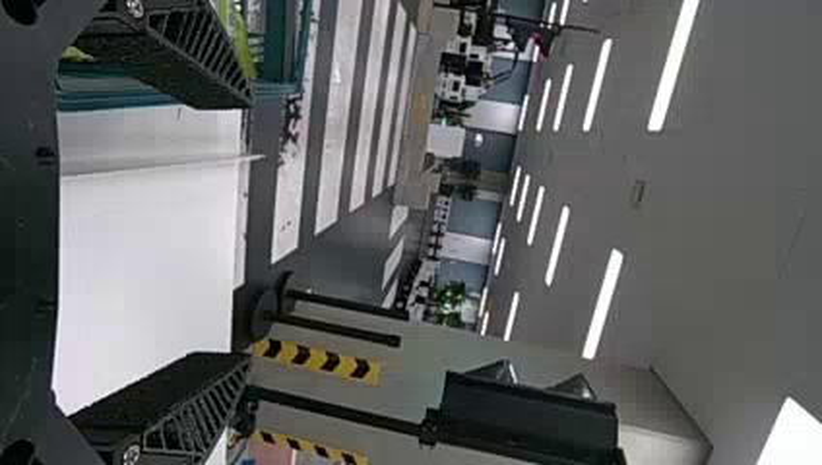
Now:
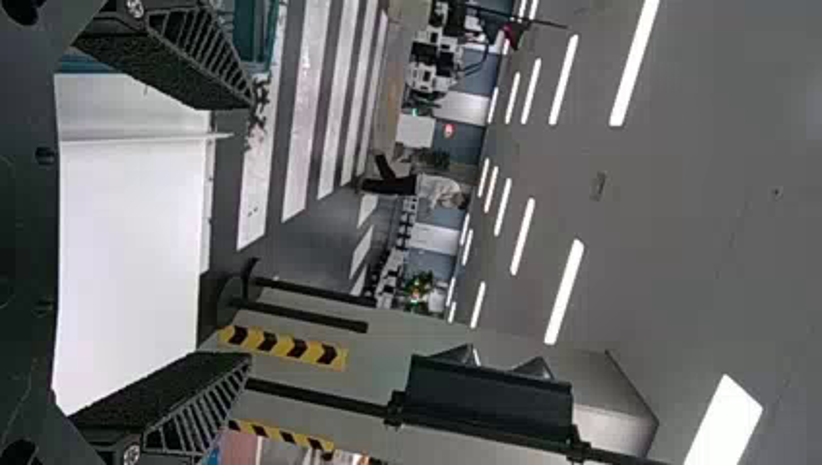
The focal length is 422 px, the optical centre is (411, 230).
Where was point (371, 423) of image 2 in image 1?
[405, 441]
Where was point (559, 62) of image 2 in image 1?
[592, 68]
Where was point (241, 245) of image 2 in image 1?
[275, 258]
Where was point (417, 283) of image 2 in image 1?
[449, 294]
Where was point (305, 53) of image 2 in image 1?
[336, 68]
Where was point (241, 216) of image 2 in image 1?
[275, 230]
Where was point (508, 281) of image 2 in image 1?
[543, 292]
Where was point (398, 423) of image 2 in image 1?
[433, 442]
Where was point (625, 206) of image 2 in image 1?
[667, 214]
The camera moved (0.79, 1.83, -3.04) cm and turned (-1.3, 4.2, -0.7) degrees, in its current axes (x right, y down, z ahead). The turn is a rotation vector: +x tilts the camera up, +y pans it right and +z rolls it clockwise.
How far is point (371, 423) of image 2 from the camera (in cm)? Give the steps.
Match in image 1: (405, 441)
Lens distortion: small
With the camera's turn undone = (405, 441) rotated by (1.3, -4.2, 0.7) degrees = (372, 430)
Shift in y = 430 - 423 = 7 px, too small to triangulate
Depth by eye ≈ 262.5 cm
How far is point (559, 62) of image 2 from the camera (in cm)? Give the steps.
Match in image 1: (592, 68)
Lens distortion: small
With the camera's turn undone = (592, 68) rotated by (1.3, -4.2, 0.7) degrees = (560, 64)
Shift in y = 64 - 62 = 2 px, too small to triangulate
Depth by eye ≈ 660.1 cm
